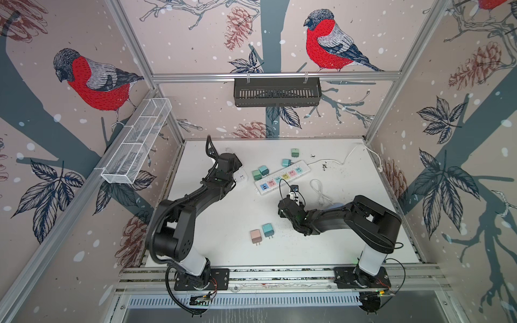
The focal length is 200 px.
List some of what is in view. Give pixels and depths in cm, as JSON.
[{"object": "aluminium base rail", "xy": [242, 284], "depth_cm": 74.2}, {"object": "pink plug adapter", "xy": [255, 234], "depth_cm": 84.5}, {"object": "teal plug adapter front", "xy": [268, 231], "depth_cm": 84.5}, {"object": "white mesh shelf", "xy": [123, 164], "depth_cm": 71.8}, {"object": "teal plug adapter by strip", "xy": [285, 162], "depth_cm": 109.0}, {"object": "teal plug adapter", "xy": [264, 171], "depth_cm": 105.3}]
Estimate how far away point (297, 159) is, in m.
1.12
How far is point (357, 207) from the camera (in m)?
0.54
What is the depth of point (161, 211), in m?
0.48
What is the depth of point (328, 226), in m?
0.61
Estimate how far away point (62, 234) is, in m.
0.51
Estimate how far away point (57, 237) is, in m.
0.50
